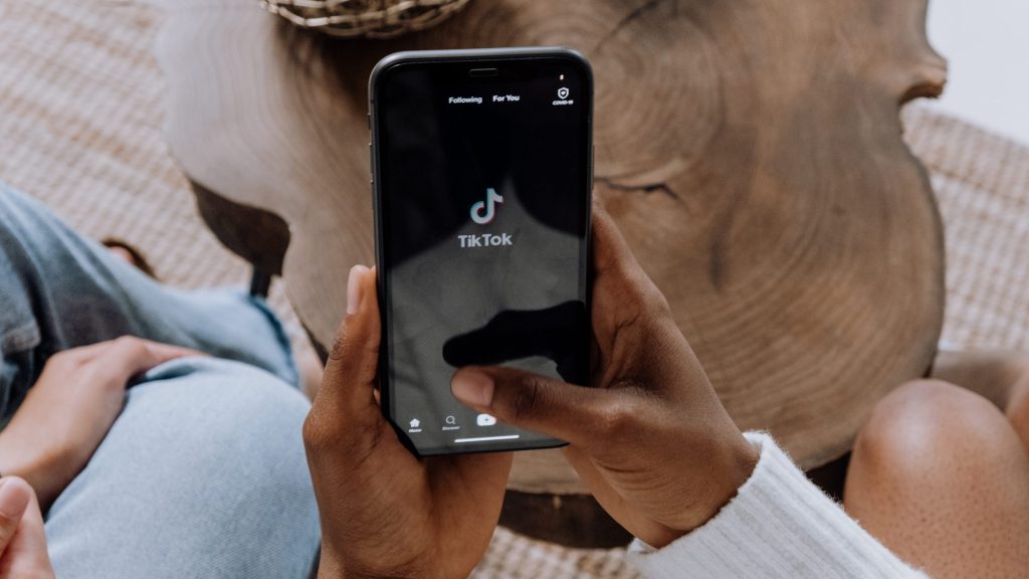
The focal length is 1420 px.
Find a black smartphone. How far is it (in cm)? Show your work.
Position in the image: (479, 231)
Opposite edges: (464, 450), (491, 51)
Span in pixels = √((491 - 464)² + (450 - 51)²) = 400 px
Actual span ≈ 14.1 cm
Distance from the camera = focal length · actual span / span in pixels = 1420 · 14.1 / 400 = 50.1 cm
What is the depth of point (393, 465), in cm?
51.8
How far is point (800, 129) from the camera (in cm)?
67.0
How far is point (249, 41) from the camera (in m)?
0.685
